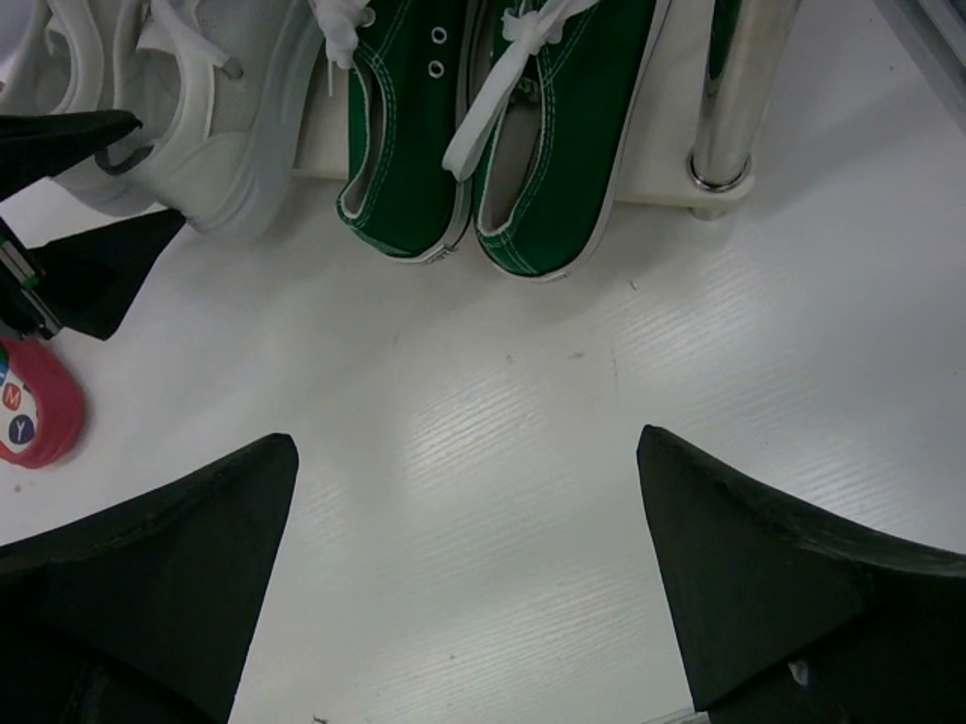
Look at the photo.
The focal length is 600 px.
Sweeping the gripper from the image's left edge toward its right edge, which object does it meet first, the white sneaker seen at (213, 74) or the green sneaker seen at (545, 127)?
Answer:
the white sneaker
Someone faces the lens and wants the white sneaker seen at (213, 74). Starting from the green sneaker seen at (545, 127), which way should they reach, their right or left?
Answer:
right
